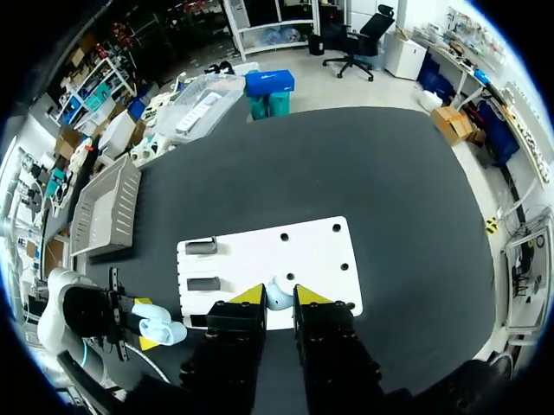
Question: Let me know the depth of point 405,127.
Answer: Maybe 333 mm.

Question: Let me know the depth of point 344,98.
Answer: Maybe 1427 mm.

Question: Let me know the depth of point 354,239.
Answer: Maybe 271 mm.

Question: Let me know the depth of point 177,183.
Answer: Maybe 359 mm.

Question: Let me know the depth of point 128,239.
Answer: Maybe 318 mm.

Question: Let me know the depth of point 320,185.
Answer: Maybe 309 mm.

